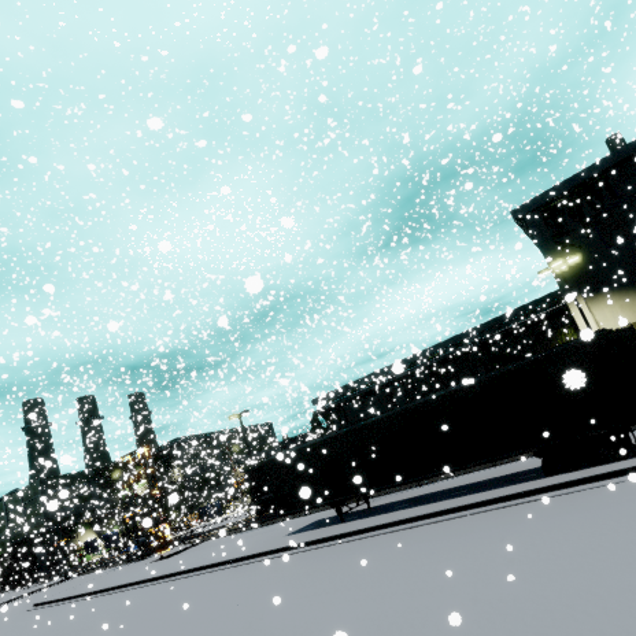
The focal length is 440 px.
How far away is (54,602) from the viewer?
25309 millimetres

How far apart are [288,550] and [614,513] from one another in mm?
11884

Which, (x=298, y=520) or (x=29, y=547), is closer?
(x=298, y=520)

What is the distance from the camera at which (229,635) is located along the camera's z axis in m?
8.95

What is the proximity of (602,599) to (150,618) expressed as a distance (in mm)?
13064

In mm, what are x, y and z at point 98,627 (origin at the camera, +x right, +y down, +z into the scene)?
(-7680, 10842, 14328)

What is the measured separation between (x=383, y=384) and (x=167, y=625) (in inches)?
1530

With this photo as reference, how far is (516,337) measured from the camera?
42380 millimetres

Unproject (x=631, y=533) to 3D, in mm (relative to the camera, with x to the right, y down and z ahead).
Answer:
(5501, 3838, 7487)

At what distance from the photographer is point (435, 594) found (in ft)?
24.8

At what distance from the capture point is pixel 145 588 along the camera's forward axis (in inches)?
770

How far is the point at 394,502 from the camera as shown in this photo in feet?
63.1

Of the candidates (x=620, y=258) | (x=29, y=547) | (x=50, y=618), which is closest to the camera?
(x=50, y=618)

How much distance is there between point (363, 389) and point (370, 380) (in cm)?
138

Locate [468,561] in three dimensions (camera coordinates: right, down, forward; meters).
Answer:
(3.13, 5.13, 8.81)

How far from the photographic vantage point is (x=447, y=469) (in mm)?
9770

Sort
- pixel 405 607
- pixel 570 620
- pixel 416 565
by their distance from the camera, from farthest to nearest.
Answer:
pixel 416 565, pixel 405 607, pixel 570 620

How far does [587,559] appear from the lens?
22.8ft

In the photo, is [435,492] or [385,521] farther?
[435,492]

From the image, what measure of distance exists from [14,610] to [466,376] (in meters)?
38.7

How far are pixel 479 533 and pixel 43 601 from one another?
29.9 m

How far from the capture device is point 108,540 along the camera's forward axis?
56357mm
